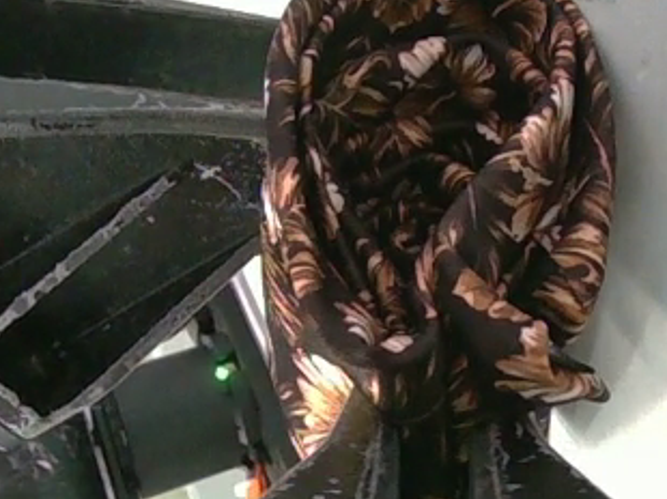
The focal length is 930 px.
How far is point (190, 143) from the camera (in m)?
0.161
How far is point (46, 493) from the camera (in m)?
0.377
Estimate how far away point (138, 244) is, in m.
0.169
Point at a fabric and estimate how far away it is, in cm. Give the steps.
Location: (437, 97)
Endpoints: (262, 264), (602, 269)
Size in the image = √((602 - 262)² + (269 - 264)²) = 340 px
True size ≈ 4.8 cm
Depth = focal length · true size / size in the image = 930 · 4.8 / 340 = 13.1 cm
